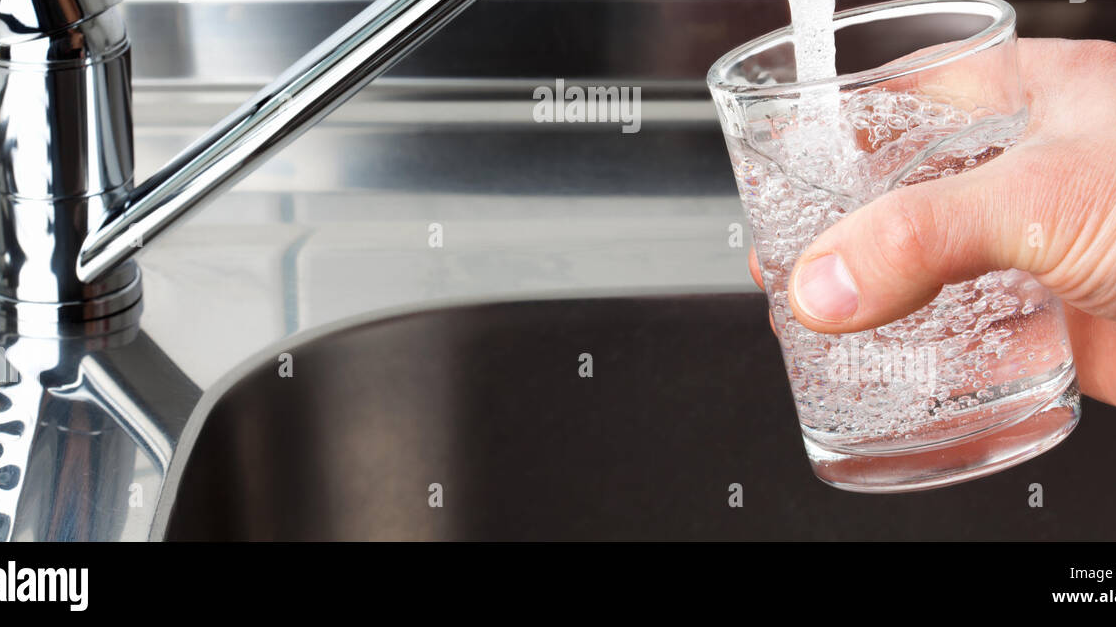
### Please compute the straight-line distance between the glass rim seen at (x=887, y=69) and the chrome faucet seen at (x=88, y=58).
23.7 cm.

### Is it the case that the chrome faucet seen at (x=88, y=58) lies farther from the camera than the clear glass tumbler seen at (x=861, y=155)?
Yes.

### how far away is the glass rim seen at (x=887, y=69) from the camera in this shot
44.3 cm.

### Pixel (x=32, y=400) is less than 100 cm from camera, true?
Yes.

